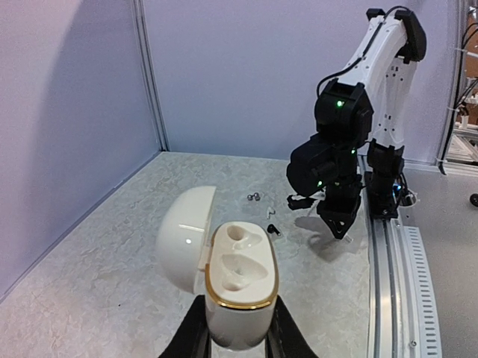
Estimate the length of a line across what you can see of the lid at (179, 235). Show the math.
True span ≈ 1.4 cm
Endpoints: (159, 232), (205, 240)
Apparent span = √((205 − 159)² + (240 − 232)²) = 47 px
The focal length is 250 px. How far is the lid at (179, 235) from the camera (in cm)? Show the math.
Depth = focal length × true span ÷ apparent span = 250 × 1.4 ÷ 47 = 7.4 cm
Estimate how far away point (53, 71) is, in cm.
50.0
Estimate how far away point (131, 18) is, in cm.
72.4
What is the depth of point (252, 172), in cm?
74.1
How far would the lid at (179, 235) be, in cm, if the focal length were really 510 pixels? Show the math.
Depth = focal length × true span ÷ apparent span = 510 × 1.4 ÷ 47 = 15.2 cm
